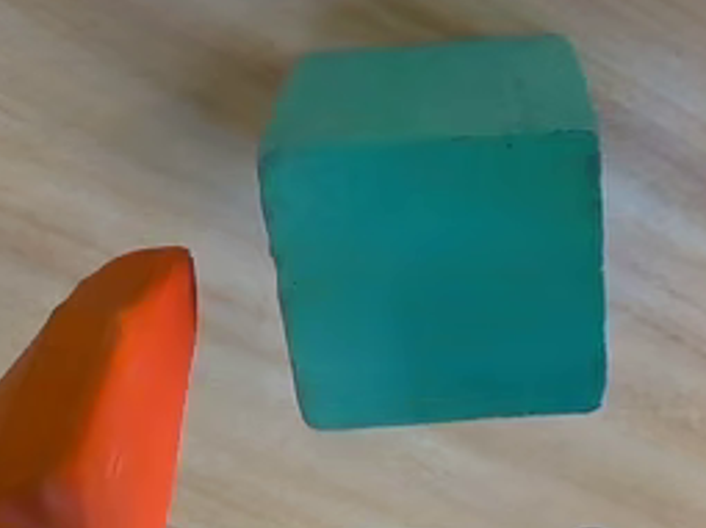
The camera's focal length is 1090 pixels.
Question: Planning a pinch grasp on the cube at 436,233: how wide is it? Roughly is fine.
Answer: approx. 40 millimetres

